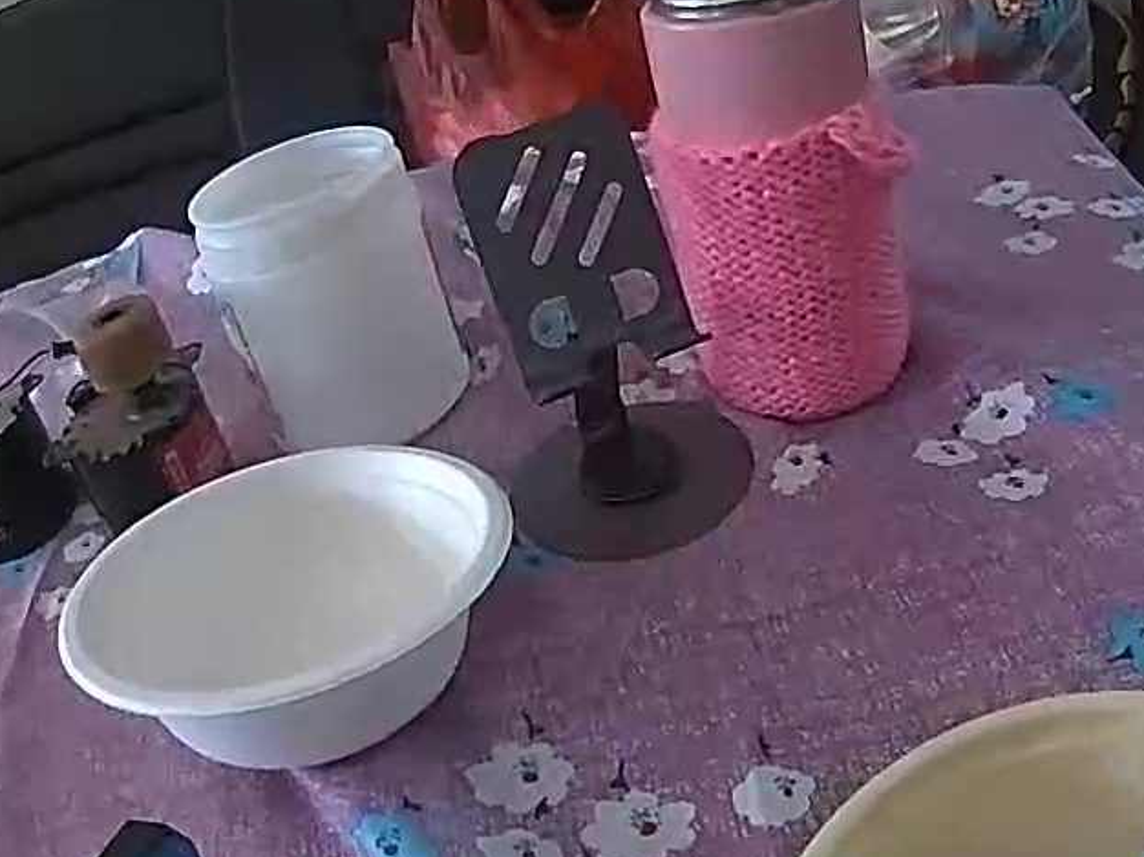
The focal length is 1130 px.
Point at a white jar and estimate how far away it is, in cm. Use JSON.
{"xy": [307, 236], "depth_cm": 36.0}
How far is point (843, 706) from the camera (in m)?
0.29
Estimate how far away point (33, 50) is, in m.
1.28
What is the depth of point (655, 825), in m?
0.27
